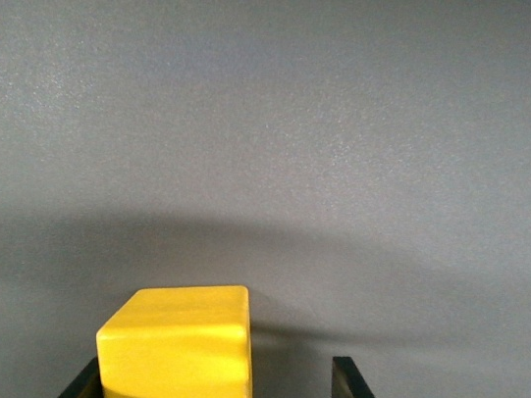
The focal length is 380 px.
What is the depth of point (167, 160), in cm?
16.4
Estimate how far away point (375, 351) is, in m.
0.176
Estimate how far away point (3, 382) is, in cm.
17.9
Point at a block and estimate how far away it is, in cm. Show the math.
Location: (175, 347)
Endpoints: (101, 377), (251, 372)
Size in pixels = √((251 - 101)² + (377 - 372)²) = 150 px
True size ≈ 4.9 cm
Distance = focal length · true size / size in pixels = 380 · 4.9 / 150 = 12.4 cm
